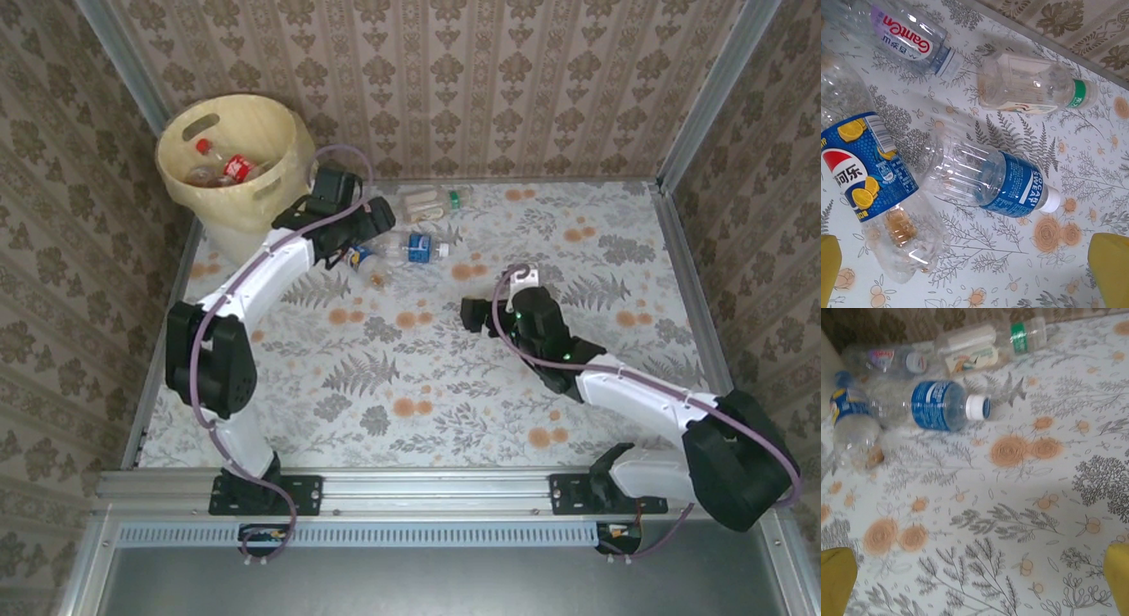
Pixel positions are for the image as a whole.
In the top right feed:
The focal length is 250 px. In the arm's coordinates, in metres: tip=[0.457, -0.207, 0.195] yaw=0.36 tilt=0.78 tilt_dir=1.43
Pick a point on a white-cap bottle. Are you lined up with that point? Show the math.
White-cap bottle: at (999, 179)
Spot straight below the gripper: (900, 227)
Offset right in the picture ≈ 0.091 m
Offset up in the picture ≈ 0.040 m
Picture right, in the arm's axes = (cos(yaw), sin(yaw)) = (cos(0.36), sin(0.36)) = (0.936, 0.352)
Picture up, in the arm's axes = (-sin(yaw), cos(yaw)) = (-0.352, 0.936)
Move = offset right × picture right + offset up × picture up = 0.091 × (0.936, 0.352) + 0.040 × (-0.352, 0.936) = (0.071, 0.069) m
Goal = tip + move = (0.457, -0.207) + (0.071, 0.069) = (0.528, -0.138) m
Distance to move = √(0.071² + 0.069²) = 0.099 m
Lined up (within 0.02 m)? 0.099 ≥ 0.02, so no
